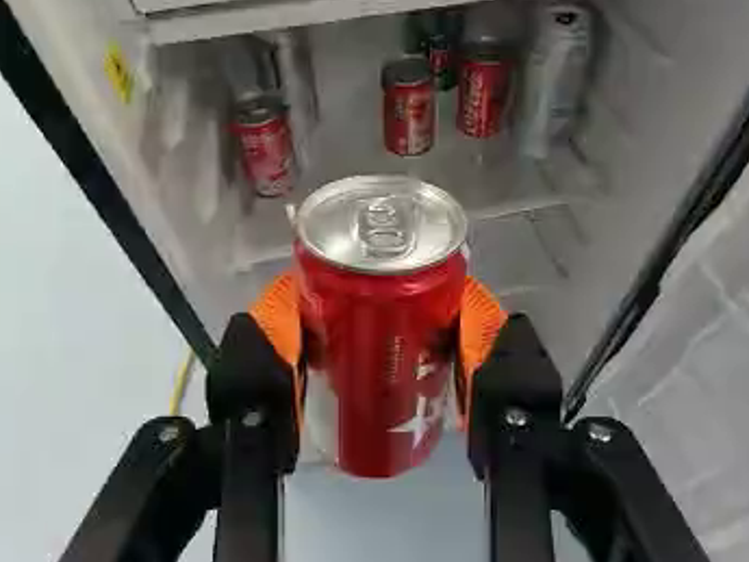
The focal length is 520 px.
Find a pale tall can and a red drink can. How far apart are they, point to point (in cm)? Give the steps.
Pale tall can: at (552, 79), depth ≈ 51.3 cm
Red drink can: at (378, 330), depth ≈ 16.5 cm
Gap across the image ≈ 24.0 cm
Depth gap = 51.3 - 16.5 = 34.8 cm
Total distance = √(gap across the image² + depth gap²) = √(24.0² + 34.8²) = 42.3 cm
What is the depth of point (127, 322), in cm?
90.4
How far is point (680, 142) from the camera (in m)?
0.425
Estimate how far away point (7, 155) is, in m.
1.211
